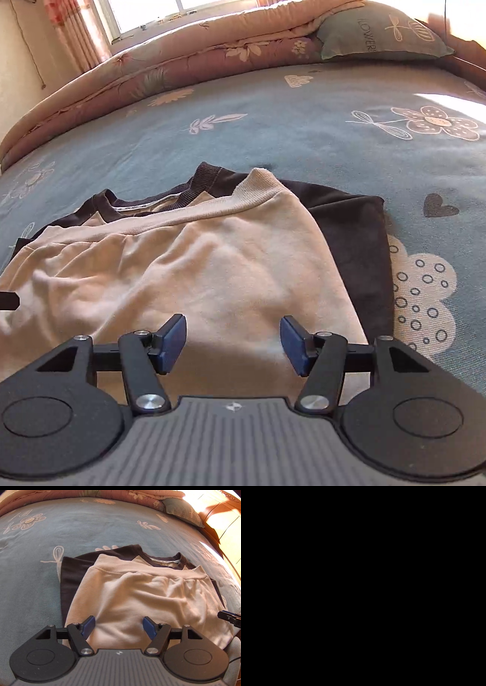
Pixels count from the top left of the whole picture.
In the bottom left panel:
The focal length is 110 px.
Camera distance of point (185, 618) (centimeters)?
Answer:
Depth: 17.8 cm.
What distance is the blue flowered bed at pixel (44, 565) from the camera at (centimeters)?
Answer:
I'd say 20.2 cm.
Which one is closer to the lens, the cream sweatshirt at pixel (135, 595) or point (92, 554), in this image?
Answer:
The cream sweatshirt at pixel (135, 595) is nearer.
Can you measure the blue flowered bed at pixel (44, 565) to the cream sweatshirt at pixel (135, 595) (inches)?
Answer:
Best guess: 7.9 in.
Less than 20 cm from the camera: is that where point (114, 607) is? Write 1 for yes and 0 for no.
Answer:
1
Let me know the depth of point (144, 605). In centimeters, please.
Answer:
Roughly 17.8 cm.
